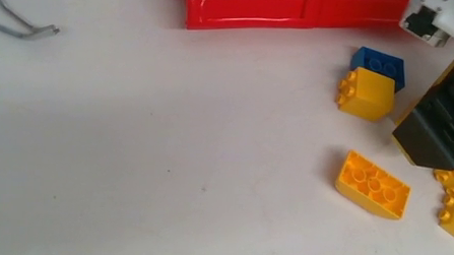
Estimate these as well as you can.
Which side of the image should the orange-yellow brick located at x=373, y=189 move toward to become horizontally centred?
Answer:
left
With fingers that open to 0.06 metres, is the orange-yellow brick located at x=373, y=189 too wide for the gripper to close around it?
Answer:
No
Up or down in the image: which way must the orange-yellow brick located at x=373, y=189 move to reach the blue brick located at x=367, y=58?
Answer:
up
